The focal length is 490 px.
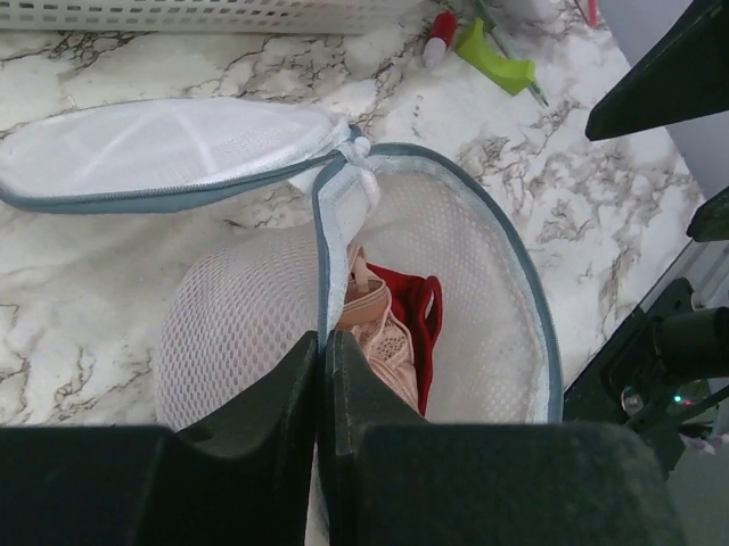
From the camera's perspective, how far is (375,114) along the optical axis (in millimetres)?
386

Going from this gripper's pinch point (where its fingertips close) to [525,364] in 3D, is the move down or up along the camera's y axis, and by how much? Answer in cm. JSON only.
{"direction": "down", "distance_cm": 2.1}

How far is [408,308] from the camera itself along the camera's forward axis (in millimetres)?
248

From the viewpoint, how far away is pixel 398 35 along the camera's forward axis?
0.423m

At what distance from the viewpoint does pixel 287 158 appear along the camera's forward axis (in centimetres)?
18.3

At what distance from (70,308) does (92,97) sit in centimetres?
12.4

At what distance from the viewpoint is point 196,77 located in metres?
0.314

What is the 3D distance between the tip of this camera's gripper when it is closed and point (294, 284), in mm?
22

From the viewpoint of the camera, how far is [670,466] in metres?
0.449

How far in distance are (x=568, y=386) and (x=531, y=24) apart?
15.06 inches

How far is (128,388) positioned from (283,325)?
141mm

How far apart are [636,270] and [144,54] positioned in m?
0.485

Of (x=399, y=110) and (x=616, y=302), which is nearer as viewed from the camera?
(x=399, y=110)

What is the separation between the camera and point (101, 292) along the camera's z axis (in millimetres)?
252

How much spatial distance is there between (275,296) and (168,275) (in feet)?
0.456

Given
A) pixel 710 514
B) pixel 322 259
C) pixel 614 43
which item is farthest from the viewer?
pixel 614 43

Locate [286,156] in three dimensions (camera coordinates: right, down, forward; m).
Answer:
(-0.029, -0.043, 0.184)

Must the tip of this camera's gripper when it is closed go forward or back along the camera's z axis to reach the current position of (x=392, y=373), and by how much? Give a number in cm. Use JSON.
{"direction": "forward", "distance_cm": 8.0}

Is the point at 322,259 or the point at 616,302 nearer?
the point at 322,259

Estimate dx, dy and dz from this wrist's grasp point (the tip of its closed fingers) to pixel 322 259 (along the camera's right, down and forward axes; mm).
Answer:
(-1, -25, 7)

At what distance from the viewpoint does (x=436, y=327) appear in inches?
9.59

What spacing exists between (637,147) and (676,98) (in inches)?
17.22

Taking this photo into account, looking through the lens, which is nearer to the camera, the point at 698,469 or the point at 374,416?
the point at 374,416

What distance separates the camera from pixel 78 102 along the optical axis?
0.271 metres

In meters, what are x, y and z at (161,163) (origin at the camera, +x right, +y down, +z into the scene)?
(-0.075, -0.040, 0.178)

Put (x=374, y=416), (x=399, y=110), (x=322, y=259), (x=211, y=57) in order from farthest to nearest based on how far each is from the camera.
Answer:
(x=399, y=110) → (x=211, y=57) → (x=322, y=259) → (x=374, y=416)

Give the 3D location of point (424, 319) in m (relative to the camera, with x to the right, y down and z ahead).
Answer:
(0.029, 0.023, 0.243)
